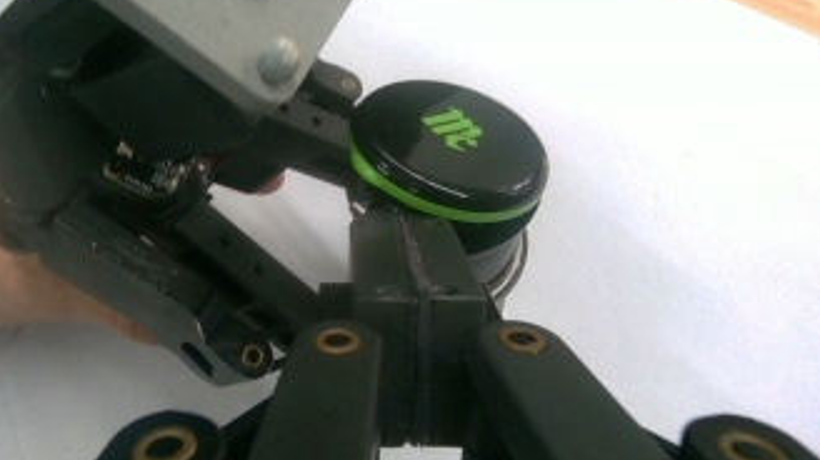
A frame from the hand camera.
[request] Is the black lid's width bigger than 6 cm? Yes or no?
[reply] no
[request] What's the camera depth reading for the black lid? In cm, please.
[reply] 10.7 cm
